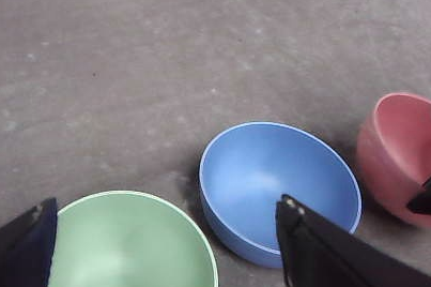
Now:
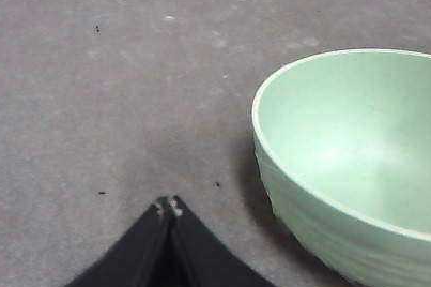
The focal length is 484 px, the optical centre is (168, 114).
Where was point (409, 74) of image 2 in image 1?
[132, 205]
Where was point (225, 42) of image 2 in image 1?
[14, 124]
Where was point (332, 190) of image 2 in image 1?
[89, 285]
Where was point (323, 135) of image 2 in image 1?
[81, 249]
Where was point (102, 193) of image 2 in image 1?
out of view
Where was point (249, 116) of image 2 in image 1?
hidden
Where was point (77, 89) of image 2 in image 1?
out of view
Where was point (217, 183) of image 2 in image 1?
out of view
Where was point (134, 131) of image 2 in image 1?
out of view
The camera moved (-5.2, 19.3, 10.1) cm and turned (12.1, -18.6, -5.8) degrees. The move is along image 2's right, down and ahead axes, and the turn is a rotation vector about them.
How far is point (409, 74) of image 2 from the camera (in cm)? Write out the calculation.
Same point in image 1: (132, 205)
Lens distortion: small
With the camera's turn undone = (132, 205) rotated by (-12.1, 18.6, 5.8) degrees = (279, 326)
Shift in y = 326 - 74 = 252 px
Pixels from centre = 326 - 114 = 212 px
Depth = (focal length * move down - pixels from centre * move ahead) / shift = (484 * 19.3 - 212 * 10.1) / 252 = (9341.2 - 2141.2) / 252 = 7200 / 252 = 28.6 cm
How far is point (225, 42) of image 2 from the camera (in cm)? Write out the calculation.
Same point in image 1: (14, 124)
Lens distortion: small
With the camera's turn undone = (14, 124) rotated by (-12.1, 18.6, 5.8) degrees = (169, 218)
Shift in y = 218 - 42 = 176 px
Pixels from centre = 218 - 114 = 104 px
Depth = (focal length * move down - pixels from centre * move ahead) / shift = (484 * 19.3 - 104 * 10.1) / 176 = (9341.2 - 1050.4) / 176 = 8290.8 / 176 = 47.1 cm
